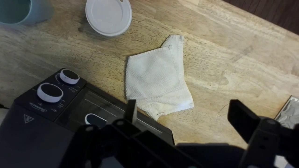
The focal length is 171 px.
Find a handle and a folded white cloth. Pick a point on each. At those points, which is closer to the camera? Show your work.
Handle: pixel (94, 119), depth ≈ 30.9 cm
Folded white cloth: pixel (156, 74), depth ≈ 48.6 cm
Depths: 30.9 < 48.6
Closer to the camera: handle
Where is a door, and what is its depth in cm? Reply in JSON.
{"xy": [100, 101], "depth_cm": 43.3}
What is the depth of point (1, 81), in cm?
47.1
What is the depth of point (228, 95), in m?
0.543
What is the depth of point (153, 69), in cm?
48.1
